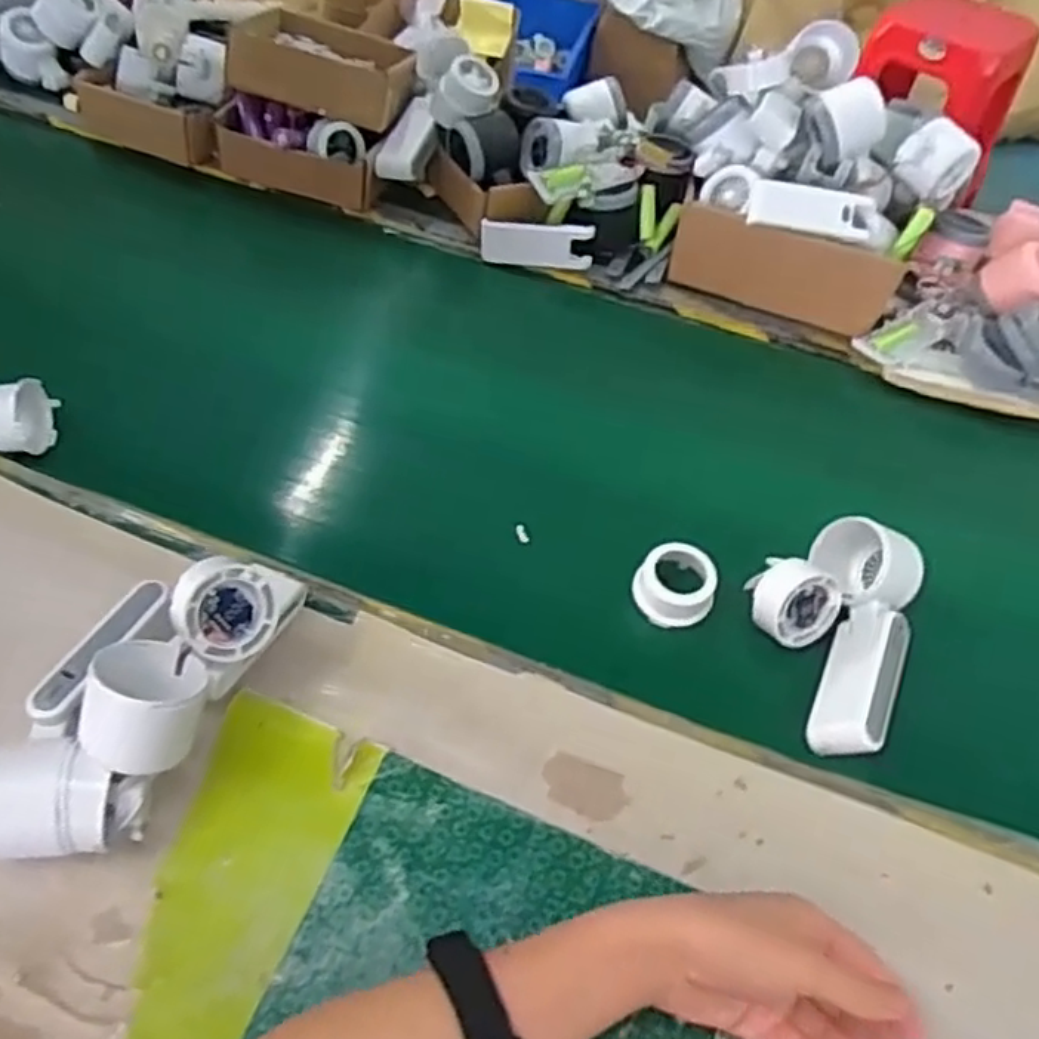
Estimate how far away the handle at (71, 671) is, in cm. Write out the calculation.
Opposite edges: (32, 728), (169, 595)
Real span ≈ 10.9 cm
Span in pixels = √((169 - 32)² + (728 - 595)²) = 191 px
Focal length ≈ 890 px
Depth = focal length · real span / span in pixels = 890 · 10.9 / 191 = 50.8 cm
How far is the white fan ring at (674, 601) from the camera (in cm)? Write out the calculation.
Opposite edges: (630, 586), (717, 586)
Real span ≈ 6.0 cm
Span in pixels = 717 - 630 = 87 px
Depth = focal length · real span / span in pixels = 890 · 6.0 / 87 = 61.4 cm
